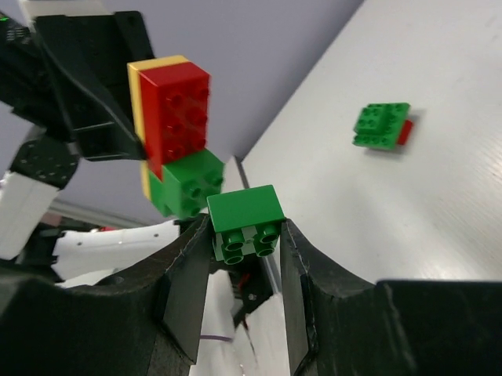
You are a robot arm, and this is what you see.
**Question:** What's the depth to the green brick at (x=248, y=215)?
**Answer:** 13.9 cm or so.

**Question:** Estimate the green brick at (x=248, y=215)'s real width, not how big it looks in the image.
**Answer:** The green brick at (x=248, y=215): about 3.2 cm.

